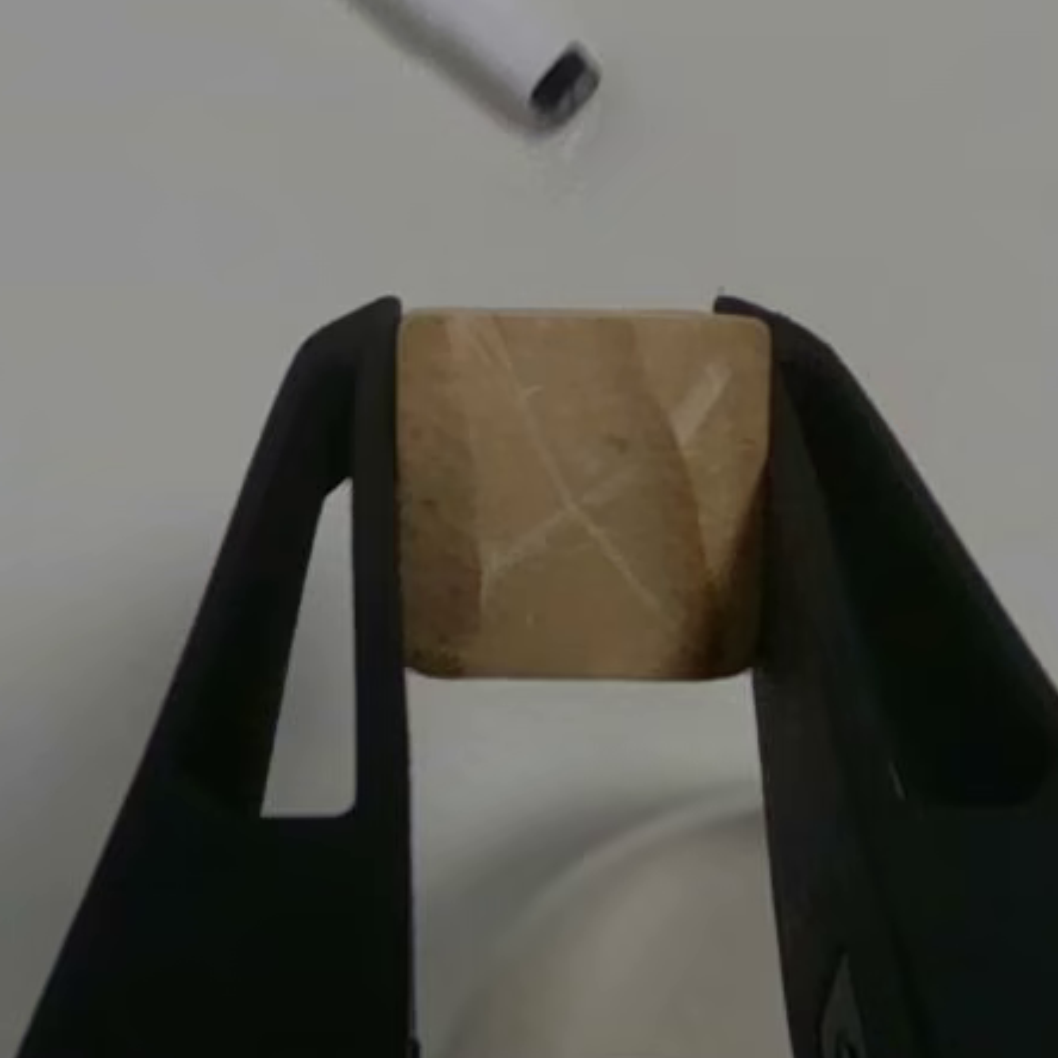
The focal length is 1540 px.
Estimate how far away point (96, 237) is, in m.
0.314
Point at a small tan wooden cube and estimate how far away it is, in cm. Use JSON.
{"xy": [584, 420], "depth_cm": 10.6}
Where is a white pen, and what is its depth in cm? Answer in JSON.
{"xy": [458, 8], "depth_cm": 28.6}
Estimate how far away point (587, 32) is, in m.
0.290
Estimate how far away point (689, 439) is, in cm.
10.5
